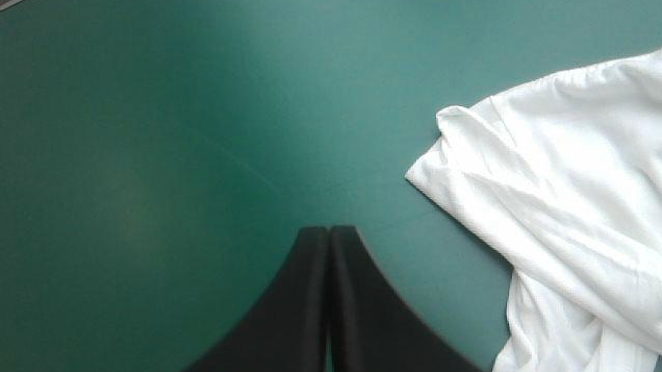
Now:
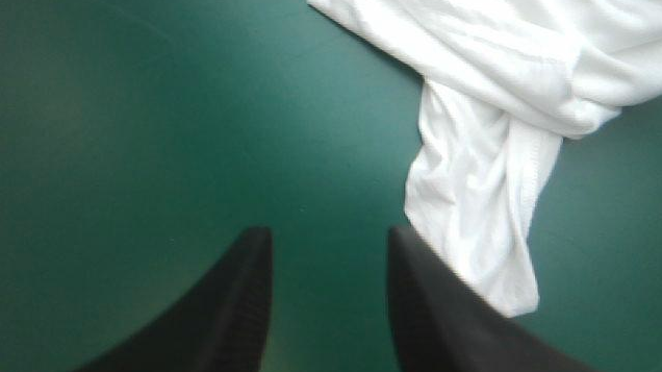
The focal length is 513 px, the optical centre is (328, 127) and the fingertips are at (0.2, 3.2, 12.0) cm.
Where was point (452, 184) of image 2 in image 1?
out of view
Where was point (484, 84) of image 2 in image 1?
[576, 286]
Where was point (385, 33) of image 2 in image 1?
[479, 219]
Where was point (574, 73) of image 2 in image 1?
out of view
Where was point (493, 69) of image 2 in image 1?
[586, 273]
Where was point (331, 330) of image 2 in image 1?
out of view
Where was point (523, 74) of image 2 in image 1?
[617, 284]
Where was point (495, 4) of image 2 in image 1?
[588, 210]
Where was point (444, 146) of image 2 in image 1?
[533, 343]
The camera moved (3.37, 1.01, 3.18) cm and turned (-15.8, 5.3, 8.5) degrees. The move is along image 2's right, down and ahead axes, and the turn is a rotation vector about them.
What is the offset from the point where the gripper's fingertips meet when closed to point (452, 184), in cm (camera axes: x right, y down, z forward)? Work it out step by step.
Match in image 1: out of view, so can't triangulate
Depth: about 30.9 cm
Right of the camera = (x - centre x) * depth / focal length = (452 - 328) * 30.9 / 513 = 7.5 cm
Down from the camera = (y - centre y) * depth / focal length = (184 - 127) * 30.9 / 513 = 3.4 cm
From the fingertips = (right, down, depth) - fingertips = (7.5, 3.4, 30.9) - (0.2, 3.2, 12.0) = (7.3, 0.2, 18.9) cm
If I closed now, would that point be between the fingertips? no
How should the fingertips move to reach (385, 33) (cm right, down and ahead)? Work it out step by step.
Match in image 1: (479, 219)
Lens distortion: small
Corrected for the turn = (479, 219) rotated by (15.8, -5.3, -8.5) degrees = (429, 57)
Disparity in x = 429 - 385 = 44 px
Pixels from centre = 429 - 328 = 101 px
Depth = (focal length * move right - pixels from centre * move ahead) / disparity = (513 * 3.37 - 101 * 3.18) / 44 = (1728.81 - 321.18) / 44 = 1407.63 / 44 = 32.0 cm
Right of the camera = (x - centre x) * depth / focal length = (385 - 328) * 32.0 / 513 = 3.6 cm
Down from the camera = (y - centre y) * depth / focal length = (33 - 127) * 32.0 / 513 = -5.9 cm
From the fingertips = (right, down, depth) - fingertips = (3.6, -5.9, 32.0) - (0.2, 3.2, 12.0) = (3.4, -9.1, 20.0) cm
If I closed now, would that point be between the fingertips? no
